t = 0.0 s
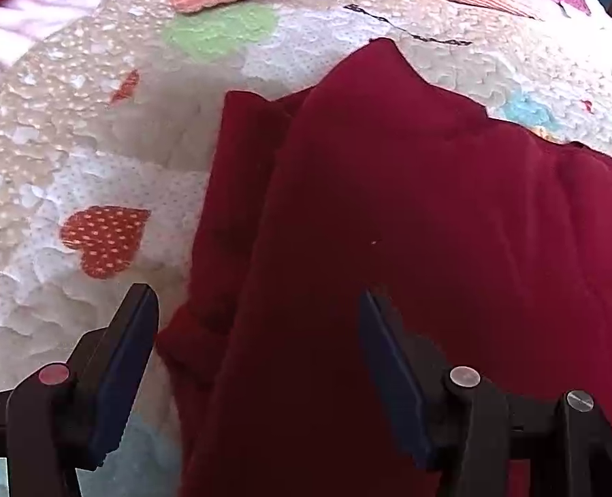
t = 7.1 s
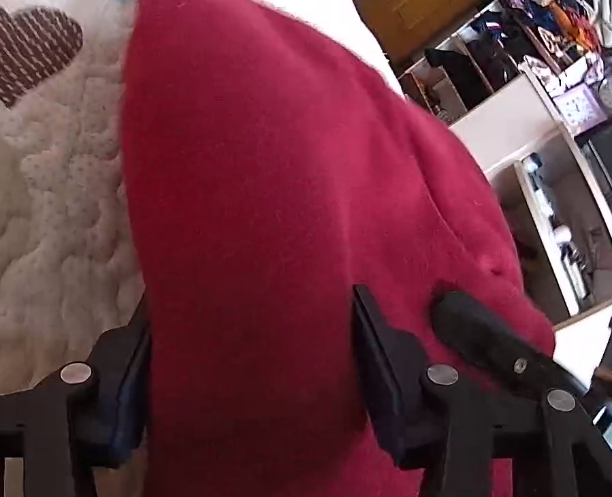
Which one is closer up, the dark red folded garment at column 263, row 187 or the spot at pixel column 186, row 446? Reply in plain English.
Comparing how far the dark red folded garment at column 263, row 187 and the spot at pixel column 186, row 446 are from the camera, the nearer is the spot at pixel column 186, row 446.
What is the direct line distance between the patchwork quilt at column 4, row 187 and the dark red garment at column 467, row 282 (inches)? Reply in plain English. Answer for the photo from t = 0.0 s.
The real-world distance between the patchwork quilt at column 4, row 187 and the dark red garment at column 467, row 282 is approximately 9.1 inches.
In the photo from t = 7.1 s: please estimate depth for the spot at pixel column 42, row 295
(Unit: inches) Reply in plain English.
Looking through the camera, the spot at pixel column 42, row 295 is about 4.9 inches away.
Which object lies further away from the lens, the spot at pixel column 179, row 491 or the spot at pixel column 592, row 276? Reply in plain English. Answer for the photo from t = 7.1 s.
When the spot at pixel column 179, row 491 and the spot at pixel column 592, row 276 are compared by camera distance, the farther is the spot at pixel column 592, row 276.
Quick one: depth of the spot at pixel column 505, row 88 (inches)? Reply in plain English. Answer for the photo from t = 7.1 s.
The camera sees the spot at pixel column 505, row 88 at a depth of 56.2 inches.
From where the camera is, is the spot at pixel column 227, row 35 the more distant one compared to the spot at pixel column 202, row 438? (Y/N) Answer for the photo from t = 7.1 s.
Y
